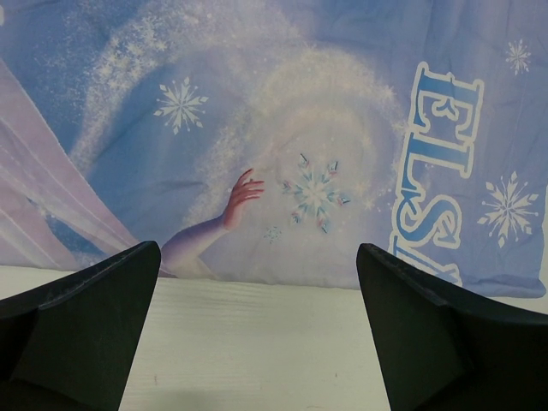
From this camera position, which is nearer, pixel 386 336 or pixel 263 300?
pixel 386 336

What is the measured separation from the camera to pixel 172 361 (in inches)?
11.24

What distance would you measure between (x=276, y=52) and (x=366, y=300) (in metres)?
0.223

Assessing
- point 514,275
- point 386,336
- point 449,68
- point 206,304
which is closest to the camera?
point 386,336

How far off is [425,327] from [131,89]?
26.1 cm

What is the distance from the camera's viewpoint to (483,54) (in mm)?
319

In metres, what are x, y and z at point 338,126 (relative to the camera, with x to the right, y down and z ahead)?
(0.060, -0.074, 0.294)

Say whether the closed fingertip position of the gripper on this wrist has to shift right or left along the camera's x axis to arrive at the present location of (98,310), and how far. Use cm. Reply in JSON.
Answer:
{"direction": "left", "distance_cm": 4.5}

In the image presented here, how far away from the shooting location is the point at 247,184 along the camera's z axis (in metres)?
0.283

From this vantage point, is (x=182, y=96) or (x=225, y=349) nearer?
(x=182, y=96)

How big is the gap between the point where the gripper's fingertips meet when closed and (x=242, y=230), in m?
0.136

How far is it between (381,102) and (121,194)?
0.237 m

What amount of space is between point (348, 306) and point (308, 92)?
0.197 meters

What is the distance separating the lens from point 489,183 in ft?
1.086

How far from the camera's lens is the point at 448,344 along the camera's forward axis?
0.242ft

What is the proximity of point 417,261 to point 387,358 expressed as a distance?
9.15 inches

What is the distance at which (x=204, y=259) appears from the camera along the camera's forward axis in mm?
279

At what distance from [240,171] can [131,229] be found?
99 mm

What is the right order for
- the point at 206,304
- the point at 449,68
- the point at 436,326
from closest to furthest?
the point at 436,326 < the point at 206,304 < the point at 449,68

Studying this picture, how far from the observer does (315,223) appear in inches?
11.70

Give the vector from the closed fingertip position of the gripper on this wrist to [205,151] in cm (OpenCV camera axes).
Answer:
(-4.8, -6.6, 12.5)

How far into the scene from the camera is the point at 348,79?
29.3cm

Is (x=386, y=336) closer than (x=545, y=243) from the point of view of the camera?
Yes

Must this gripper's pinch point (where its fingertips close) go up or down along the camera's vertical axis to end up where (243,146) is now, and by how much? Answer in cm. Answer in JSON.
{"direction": "up", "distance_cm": 7.0}

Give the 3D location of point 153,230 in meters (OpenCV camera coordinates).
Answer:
(-0.095, 0.016, 0.270)

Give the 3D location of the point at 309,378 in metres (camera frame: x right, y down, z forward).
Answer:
(0.036, 0.157, 0.311)

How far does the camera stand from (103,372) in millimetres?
101
